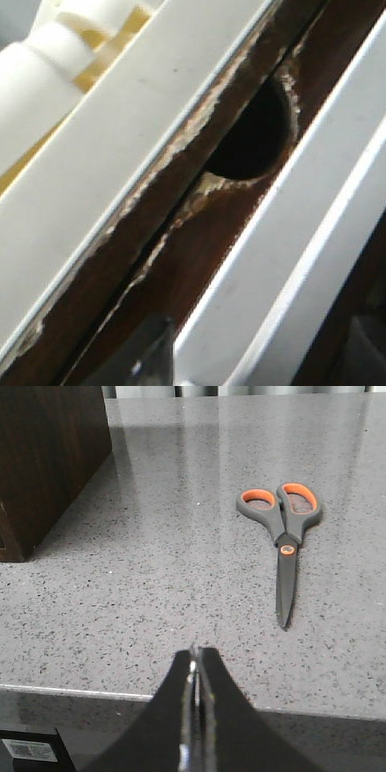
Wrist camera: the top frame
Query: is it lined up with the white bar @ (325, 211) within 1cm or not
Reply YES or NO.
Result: NO
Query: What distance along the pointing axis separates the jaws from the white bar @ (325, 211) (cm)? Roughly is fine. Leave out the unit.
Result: 7
